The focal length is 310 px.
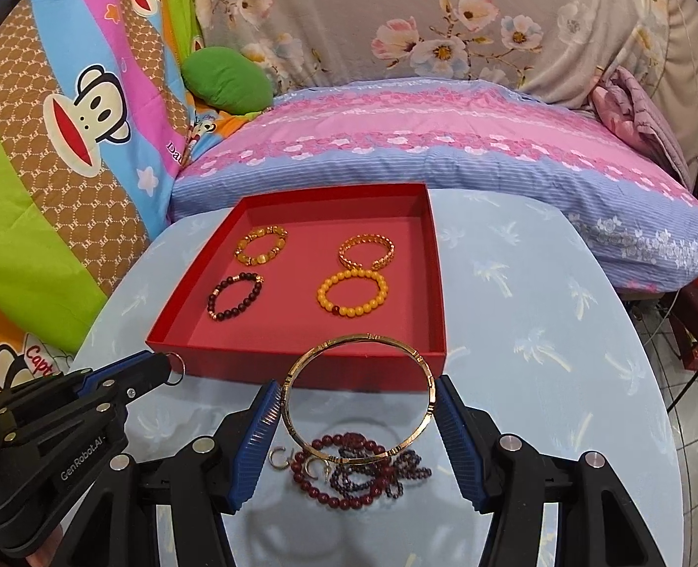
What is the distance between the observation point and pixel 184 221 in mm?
489

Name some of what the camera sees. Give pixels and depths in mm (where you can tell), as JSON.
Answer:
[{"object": "gold bangle", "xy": [359, 397]}, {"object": "pale blue tablecloth", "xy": [529, 372], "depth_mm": 205}]

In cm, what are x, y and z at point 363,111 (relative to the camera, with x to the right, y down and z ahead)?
(3.5, -45.1, 71.1)

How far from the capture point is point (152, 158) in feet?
1.542

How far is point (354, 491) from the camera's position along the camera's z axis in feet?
0.540

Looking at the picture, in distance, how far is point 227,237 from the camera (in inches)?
13.87

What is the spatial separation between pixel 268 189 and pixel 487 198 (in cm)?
35.5

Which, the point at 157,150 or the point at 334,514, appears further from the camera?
the point at 157,150

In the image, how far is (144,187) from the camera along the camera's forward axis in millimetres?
441

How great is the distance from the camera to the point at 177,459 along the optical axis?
6.3 cm

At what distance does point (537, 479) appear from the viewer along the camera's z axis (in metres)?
0.053

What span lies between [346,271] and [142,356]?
208 mm

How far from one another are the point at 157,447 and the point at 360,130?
2.055 feet

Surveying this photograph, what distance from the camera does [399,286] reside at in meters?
0.291

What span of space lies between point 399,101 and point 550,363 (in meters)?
0.832

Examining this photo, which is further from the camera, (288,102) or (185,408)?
(288,102)

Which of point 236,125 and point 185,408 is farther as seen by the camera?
point 236,125

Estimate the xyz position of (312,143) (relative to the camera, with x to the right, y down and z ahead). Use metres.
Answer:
(-0.071, -0.274, 0.552)
